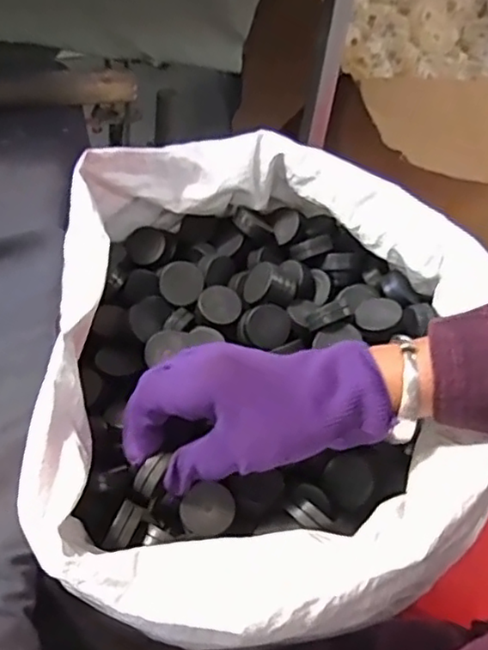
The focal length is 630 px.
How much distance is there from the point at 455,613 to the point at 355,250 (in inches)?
15.93

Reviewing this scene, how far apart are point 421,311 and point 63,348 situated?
254 mm

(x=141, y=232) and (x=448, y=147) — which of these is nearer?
(x=141, y=232)

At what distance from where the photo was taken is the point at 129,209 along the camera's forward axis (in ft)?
1.682

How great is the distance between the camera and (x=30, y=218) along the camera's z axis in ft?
1.590

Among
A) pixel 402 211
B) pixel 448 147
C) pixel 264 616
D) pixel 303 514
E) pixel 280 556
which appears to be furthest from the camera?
pixel 448 147

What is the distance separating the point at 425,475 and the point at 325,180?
24.1 centimetres

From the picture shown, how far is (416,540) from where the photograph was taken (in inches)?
12.42

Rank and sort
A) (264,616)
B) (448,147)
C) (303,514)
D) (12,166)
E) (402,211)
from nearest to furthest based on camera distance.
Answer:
(264,616) < (303,514) < (402,211) < (12,166) < (448,147)

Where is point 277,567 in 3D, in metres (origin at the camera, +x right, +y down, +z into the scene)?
(0.017, 0.124, 0.314)

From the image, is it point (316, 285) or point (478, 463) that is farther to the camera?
point (316, 285)

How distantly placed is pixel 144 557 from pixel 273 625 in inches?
2.80

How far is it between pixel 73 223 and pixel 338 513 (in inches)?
10.37

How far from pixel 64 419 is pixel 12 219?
0.652 ft

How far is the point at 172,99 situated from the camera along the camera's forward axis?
890mm

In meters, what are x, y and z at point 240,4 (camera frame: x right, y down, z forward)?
(-0.007, -0.319, 0.680)

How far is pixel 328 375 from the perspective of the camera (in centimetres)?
34.0

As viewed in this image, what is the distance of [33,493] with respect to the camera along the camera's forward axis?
318 millimetres

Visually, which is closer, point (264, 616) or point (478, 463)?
point (264, 616)

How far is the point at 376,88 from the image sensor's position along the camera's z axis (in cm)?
93.6

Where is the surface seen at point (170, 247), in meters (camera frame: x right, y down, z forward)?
(-0.063, -0.063, 0.536)

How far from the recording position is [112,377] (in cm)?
42.7
